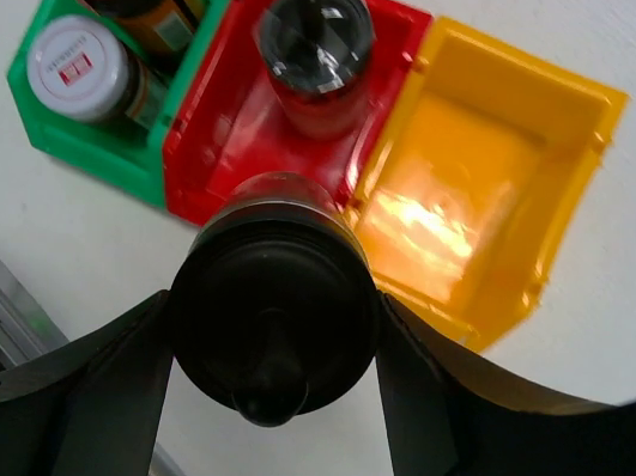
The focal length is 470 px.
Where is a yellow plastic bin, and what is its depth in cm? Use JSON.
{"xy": [494, 140], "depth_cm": 34.2}
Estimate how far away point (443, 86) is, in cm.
32.6
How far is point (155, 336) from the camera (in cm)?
11.9
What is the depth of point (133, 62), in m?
0.297
